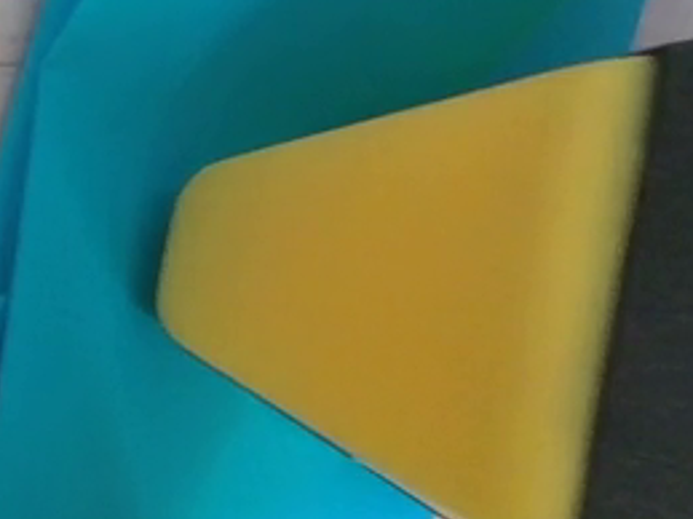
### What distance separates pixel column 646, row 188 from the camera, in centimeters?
7.2cm

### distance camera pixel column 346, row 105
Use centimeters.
11.0cm

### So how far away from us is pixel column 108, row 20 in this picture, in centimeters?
8.6cm

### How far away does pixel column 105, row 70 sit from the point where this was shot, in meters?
0.087m

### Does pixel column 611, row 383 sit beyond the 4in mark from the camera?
no

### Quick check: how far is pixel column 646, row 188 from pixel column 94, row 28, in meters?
0.044m

